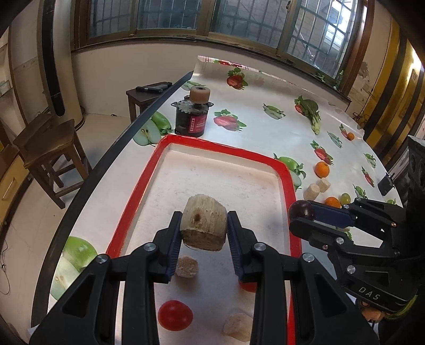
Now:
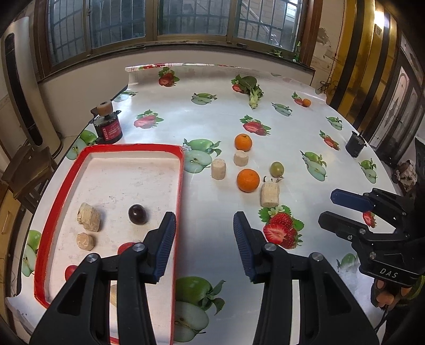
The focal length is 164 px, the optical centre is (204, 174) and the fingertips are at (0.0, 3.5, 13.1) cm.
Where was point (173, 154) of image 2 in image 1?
[274, 169]
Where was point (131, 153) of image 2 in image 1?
[227, 156]
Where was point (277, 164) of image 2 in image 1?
[346, 195]
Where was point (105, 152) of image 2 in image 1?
[195, 147]
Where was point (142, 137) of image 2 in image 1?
[227, 140]
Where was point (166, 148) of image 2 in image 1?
[269, 162]
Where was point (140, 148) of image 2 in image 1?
[240, 153]
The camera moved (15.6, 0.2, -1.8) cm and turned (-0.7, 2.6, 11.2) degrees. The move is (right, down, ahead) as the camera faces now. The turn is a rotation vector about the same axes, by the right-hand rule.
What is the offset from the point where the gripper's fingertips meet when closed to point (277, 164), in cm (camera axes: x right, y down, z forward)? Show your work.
In image 1: (346, 195)
Lens distortion: too large to triangulate
Depth by eye ≈ 27.0 cm
Right of the camera ≈ 13.0 cm
Down from the camera ≈ -1.7 cm
From the fingertips = (right, down, depth) - fingertips = (13.0, -1.7, 27.0) - (0.0, 3.5, 13.1) = (13.0, -5.2, 13.9) cm
Between the fingers? no
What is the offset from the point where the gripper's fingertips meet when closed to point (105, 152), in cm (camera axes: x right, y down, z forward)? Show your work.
In image 1: (195, 147)
Lens distortion: too large to triangulate
Depth by eye ≈ 27.6 cm
Right of the camera ≈ -19.2 cm
Down from the camera ≈ -4.2 cm
From the fingertips = (right, down, depth) - fingertips = (-19.2, -4.2, 27.6) - (0.0, 3.5, 13.1) = (-19.2, -7.7, 14.5) cm
Between the fingers? no
